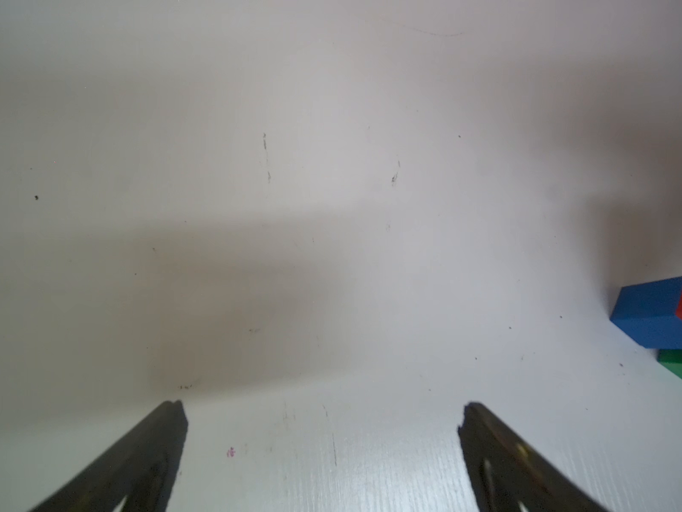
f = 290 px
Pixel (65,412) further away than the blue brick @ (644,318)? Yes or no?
No.
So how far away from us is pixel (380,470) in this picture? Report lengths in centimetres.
16.8 cm.
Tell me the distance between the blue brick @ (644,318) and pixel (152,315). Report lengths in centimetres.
32.6 cm.
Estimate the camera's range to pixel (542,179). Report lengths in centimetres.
24.6 cm.
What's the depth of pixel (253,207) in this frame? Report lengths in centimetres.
18.6 cm.
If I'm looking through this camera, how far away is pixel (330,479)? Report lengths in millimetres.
161 mm.
